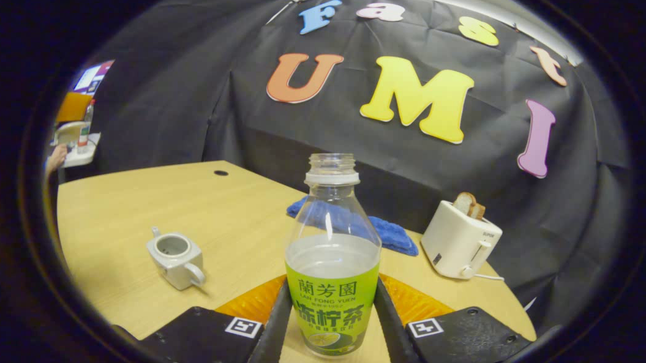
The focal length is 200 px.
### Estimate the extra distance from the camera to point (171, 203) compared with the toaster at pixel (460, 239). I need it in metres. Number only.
0.050

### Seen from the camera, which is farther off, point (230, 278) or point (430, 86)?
point (430, 86)

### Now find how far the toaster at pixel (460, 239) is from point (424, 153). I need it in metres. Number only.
0.330

